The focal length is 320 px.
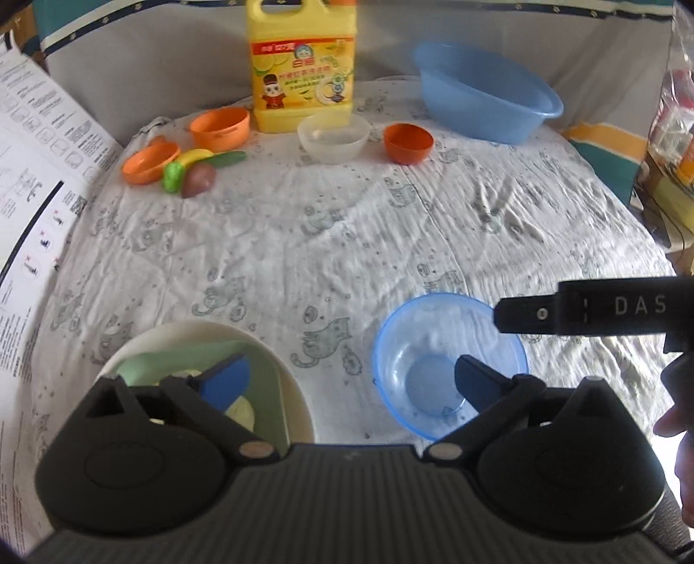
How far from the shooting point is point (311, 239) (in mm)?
309

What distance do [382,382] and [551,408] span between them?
0.420ft

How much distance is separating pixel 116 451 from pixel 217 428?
0.086 feet

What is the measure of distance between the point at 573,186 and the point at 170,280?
1.837 feet

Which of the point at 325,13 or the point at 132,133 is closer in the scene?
the point at 325,13

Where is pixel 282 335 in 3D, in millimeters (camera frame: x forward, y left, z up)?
(247, 53, -45)

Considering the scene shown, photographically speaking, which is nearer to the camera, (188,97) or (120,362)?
(120,362)

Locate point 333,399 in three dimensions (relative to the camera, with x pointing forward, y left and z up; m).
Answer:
(0.216, 0.012, -0.085)

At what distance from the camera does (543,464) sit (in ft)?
0.16

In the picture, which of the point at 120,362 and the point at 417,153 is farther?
the point at 417,153

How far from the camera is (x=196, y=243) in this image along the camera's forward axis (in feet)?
1.00

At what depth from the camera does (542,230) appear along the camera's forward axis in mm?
334

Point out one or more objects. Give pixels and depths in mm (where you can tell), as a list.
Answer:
- cloth (347, 243): 308 mm
- blue bowl (434, 347): 243 mm
- blue basin (486, 109): 389 mm
- cream plate (295, 391): 198 mm
- clear bowl (334, 139)
- instruction sheet (39, 174)

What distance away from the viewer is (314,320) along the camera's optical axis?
254 mm

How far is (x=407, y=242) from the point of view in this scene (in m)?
0.31

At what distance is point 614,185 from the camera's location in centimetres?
46.8

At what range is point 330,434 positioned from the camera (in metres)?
0.20

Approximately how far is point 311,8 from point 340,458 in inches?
18.38
